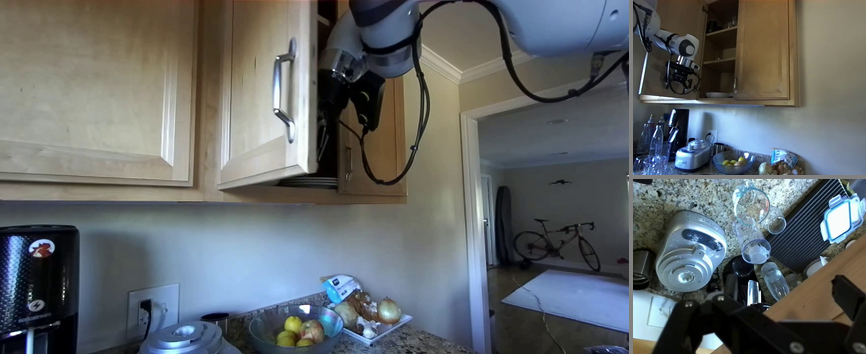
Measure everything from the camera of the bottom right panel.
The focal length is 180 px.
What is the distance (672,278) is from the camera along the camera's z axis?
57.8 cm

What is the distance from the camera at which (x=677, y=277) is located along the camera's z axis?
58.0 centimetres

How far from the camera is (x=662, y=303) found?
26.97 inches

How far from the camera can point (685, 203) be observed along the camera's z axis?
607 millimetres

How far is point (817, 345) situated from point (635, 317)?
65.9cm

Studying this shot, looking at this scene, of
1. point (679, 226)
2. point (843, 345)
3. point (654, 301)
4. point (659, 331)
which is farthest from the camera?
point (654, 301)

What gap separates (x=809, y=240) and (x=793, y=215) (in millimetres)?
171

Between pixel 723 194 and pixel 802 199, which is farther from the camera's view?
pixel 802 199

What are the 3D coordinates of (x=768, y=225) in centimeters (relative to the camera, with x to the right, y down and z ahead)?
(6.9, -14.5, 63.0)

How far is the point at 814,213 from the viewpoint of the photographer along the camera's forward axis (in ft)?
2.410

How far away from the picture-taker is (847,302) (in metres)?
0.136

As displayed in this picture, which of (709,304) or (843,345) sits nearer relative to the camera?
(843,345)

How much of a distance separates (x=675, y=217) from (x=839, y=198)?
0.627 meters

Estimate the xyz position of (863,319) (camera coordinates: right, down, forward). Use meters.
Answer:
(0.057, 0.026, 0.088)

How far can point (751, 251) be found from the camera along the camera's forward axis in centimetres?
58.7

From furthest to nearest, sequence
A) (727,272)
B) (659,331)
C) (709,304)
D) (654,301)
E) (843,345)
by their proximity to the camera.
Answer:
(727,272)
(654,301)
(659,331)
(709,304)
(843,345)

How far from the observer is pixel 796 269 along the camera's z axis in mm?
935

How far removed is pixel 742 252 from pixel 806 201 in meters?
0.347

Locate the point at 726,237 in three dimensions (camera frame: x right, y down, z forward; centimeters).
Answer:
(-9.5, -11.9, 72.8)

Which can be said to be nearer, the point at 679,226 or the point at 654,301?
the point at 679,226

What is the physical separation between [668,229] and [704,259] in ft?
0.480

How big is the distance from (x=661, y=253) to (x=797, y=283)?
641 millimetres

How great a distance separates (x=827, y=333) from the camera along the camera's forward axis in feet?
0.283
